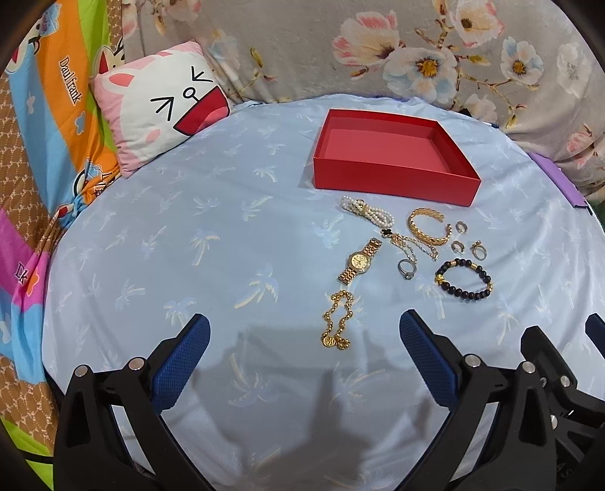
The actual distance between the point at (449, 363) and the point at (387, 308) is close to 138 mm.
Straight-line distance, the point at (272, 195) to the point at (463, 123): 544 mm.
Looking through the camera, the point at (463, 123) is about 444 mm away.
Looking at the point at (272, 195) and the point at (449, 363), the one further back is the point at (272, 195).
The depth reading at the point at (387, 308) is 198 mm.
